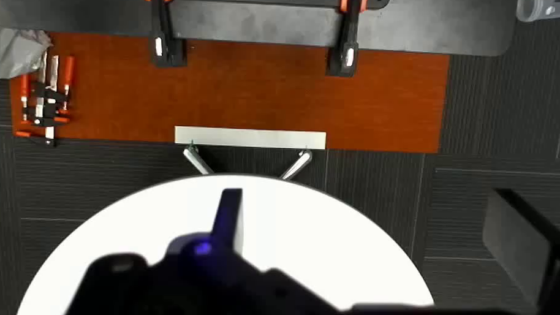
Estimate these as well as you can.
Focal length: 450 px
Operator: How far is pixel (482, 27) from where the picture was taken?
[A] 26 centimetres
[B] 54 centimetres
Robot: [B]
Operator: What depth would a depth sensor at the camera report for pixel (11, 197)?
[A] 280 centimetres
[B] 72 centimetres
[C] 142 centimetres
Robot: [C]
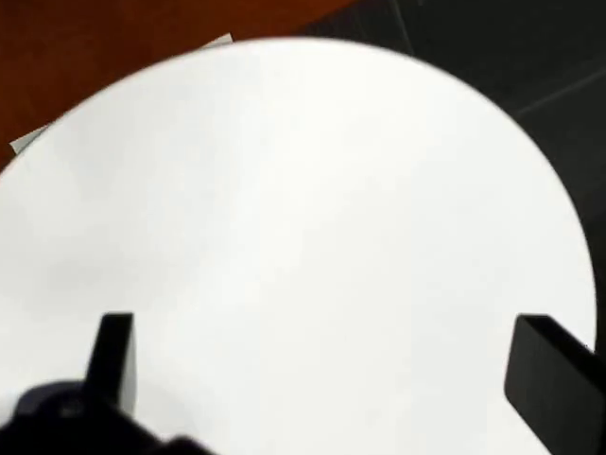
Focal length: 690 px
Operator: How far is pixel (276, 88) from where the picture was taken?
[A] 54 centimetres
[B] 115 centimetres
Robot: [A]
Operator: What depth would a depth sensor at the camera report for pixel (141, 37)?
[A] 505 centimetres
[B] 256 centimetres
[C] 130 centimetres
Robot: [C]
